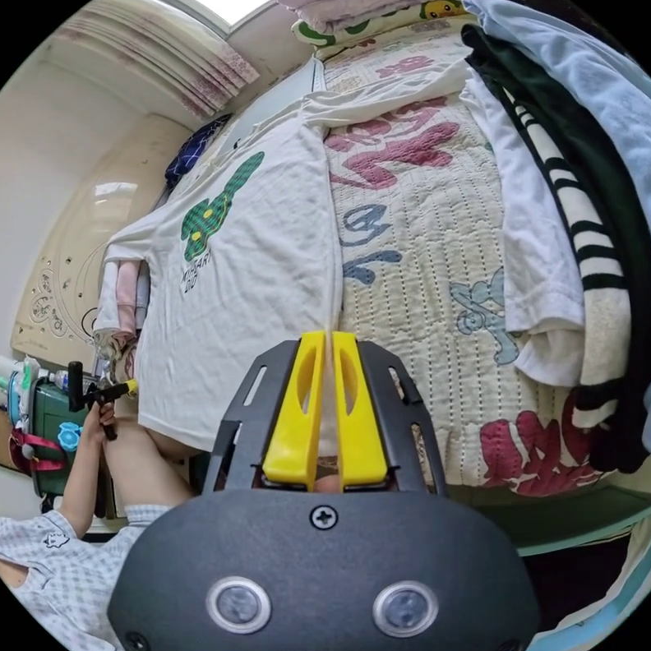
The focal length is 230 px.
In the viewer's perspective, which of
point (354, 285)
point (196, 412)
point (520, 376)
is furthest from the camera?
point (196, 412)

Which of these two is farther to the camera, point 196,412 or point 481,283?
point 196,412

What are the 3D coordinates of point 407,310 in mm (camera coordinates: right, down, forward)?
(104, -20, 283)

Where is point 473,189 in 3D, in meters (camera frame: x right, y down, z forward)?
(0.217, -0.204, 0.269)

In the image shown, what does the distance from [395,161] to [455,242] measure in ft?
0.791

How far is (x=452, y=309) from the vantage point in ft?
0.837

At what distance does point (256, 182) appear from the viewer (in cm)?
55.7

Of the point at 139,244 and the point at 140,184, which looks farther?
the point at 140,184

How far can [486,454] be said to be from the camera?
199 mm

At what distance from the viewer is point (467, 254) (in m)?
0.257

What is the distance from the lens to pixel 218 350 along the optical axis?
42.9cm

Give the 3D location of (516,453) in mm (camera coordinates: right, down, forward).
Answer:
(213, 137, 179)

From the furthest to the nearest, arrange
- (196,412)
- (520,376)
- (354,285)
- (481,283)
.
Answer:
1. (196,412)
2. (354,285)
3. (481,283)
4. (520,376)

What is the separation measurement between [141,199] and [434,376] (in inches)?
117.07

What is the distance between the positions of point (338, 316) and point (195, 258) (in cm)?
57.2

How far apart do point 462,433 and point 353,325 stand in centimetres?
19.5

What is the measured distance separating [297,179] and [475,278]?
42.3 cm

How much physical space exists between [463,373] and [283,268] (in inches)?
12.34

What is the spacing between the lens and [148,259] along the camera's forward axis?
911mm

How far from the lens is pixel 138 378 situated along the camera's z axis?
2.371 ft

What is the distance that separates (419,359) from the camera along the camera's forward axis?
0.263m

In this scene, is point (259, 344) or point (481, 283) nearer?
point (481, 283)

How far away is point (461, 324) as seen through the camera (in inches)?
9.73
